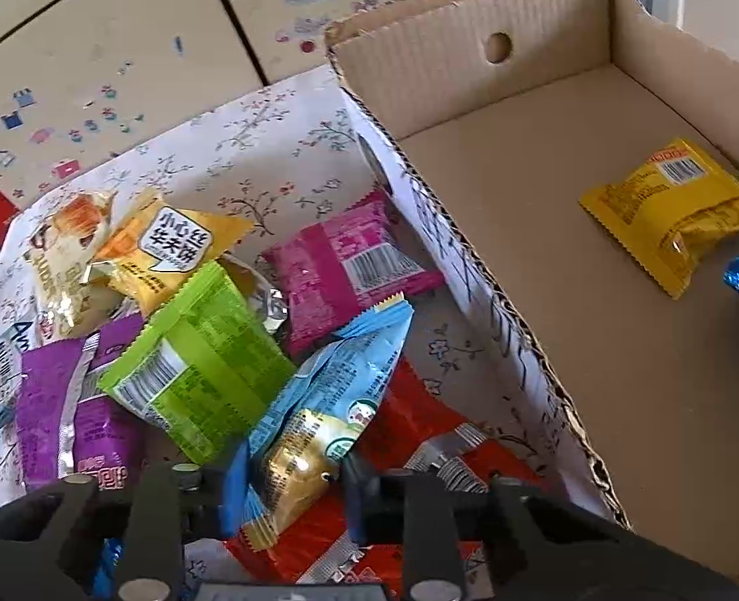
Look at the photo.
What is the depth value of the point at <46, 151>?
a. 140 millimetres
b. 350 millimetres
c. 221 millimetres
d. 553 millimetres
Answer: b
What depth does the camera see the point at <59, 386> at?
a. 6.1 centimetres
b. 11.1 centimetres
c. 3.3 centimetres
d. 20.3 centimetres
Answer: d
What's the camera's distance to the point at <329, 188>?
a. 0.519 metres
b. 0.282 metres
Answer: b
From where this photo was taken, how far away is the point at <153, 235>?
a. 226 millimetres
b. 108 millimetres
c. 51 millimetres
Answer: a
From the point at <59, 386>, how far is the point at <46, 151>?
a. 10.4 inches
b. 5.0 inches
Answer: a
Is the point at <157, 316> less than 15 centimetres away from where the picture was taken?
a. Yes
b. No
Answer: b
